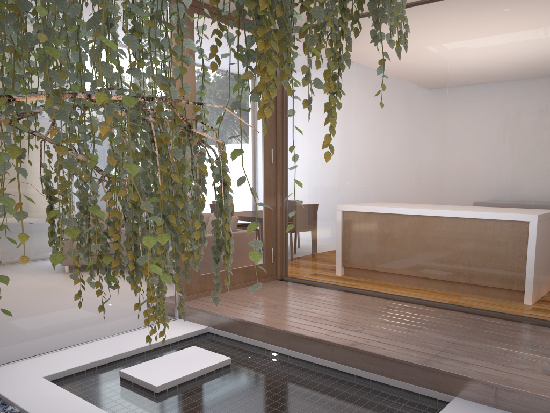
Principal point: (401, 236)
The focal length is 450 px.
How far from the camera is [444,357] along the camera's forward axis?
8.77ft

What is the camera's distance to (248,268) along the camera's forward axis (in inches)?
172

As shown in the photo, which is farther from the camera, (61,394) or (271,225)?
(271,225)

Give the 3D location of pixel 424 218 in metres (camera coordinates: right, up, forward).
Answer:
(0.18, 0.16, 3.78)

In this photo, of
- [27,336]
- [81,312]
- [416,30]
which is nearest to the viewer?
[27,336]

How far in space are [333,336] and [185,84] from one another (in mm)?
2065

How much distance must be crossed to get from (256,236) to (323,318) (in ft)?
4.80

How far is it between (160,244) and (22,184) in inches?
99.4

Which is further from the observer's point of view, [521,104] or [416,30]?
[416,30]

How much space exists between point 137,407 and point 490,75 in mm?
3089

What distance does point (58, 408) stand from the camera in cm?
230

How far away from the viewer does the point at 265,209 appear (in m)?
4.47

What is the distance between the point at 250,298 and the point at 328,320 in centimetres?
98

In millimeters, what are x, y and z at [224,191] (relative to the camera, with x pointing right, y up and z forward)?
(-471, 121, 1194)

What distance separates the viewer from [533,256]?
3321 millimetres

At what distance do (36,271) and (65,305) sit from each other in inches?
11.7

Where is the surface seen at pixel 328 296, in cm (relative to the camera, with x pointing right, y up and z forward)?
(-65, -53, 403)

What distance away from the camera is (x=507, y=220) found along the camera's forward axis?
340 centimetres

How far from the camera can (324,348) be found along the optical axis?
296cm

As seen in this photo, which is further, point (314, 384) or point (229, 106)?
point (229, 106)

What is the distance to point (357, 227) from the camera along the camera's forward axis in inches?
163

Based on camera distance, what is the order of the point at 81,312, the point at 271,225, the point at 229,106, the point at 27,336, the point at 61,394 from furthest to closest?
1. the point at 271,225
2. the point at 229,106
3. the point at 81,312
4. the point at 27,336
5. the point at 61,394

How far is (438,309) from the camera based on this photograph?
3.67 metres
